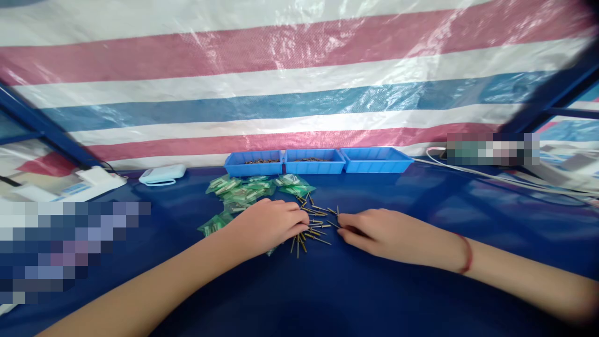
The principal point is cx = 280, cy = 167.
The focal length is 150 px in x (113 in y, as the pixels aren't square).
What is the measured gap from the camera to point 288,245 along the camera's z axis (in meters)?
0.215

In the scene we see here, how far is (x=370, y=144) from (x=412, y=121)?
0.387ft

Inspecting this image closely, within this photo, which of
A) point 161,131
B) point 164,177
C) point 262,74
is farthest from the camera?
point 161,131

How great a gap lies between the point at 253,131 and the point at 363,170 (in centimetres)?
33.4

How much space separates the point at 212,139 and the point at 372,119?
45.8cm

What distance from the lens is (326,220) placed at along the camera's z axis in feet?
0.823

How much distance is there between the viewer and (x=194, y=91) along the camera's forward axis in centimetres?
33.5

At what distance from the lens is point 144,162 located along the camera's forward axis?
1.606ft

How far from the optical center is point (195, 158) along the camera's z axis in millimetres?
495

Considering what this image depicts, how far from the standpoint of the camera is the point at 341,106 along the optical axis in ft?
1.262

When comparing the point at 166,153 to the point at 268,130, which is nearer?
the point at 268,130

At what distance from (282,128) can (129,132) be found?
1.457 feet

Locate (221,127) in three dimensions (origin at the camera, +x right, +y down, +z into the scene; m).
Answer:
(-0.169, -0.152, 0.425)

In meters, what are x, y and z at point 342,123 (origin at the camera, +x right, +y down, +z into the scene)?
(0.172, -0.161, 0.408)

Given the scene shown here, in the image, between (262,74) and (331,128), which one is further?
(331,128)

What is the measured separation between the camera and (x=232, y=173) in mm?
375

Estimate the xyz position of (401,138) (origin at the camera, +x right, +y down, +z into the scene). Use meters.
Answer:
(0.349, -0.109, 0.425)

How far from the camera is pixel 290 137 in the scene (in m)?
0.446

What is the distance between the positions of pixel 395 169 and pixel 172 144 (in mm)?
640

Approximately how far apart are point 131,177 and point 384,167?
2.259 ft

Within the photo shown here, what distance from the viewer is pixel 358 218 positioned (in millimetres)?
199

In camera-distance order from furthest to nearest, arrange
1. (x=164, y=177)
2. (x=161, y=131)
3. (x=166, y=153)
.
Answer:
(x=166, y=153), (x=161, y=131), (x=164, y=177)

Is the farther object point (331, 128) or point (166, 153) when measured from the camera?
point (166, 153)
